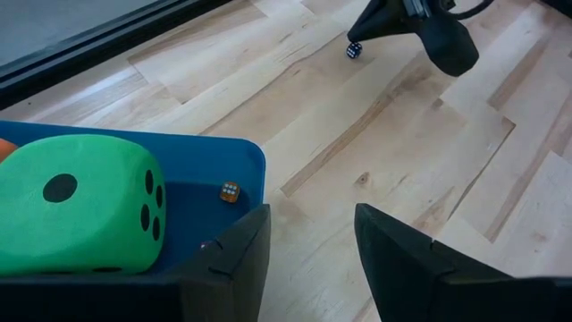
<question>lateral delta fingertips to the tiny dark die at pixel x=354, y=51
A: left 6.9 centimeters
B: right 6.9 centimeters</question>
<answer>B</answer>
<question>Need to know: does aligning with the tiny orange die at pixel x=230, y=191 require a leftward move of the jaws?
A: Yes
B: No</question>
<answer>A</answer>
<question>According to the camera on the gripper, do we move up or down to point at the tiny dark die at pixel x=354, y=51?
A: down
B: up</question>
<answer>B</answer>
<question>Tell me whether the jaws would still fall short of the tiny dark die at pixel x=354, y=51 once pushed 62 centimeters along their axis.
A: Yes
B: No</question>
<answer>B</answer>
<question>Along the tool's pointing axis, how far past the tip is the tiny orange die at pixel x=230, y=191?
A: 8.3 centimeters
B: 12.7 centimeters</question>
<answer>B</answer>
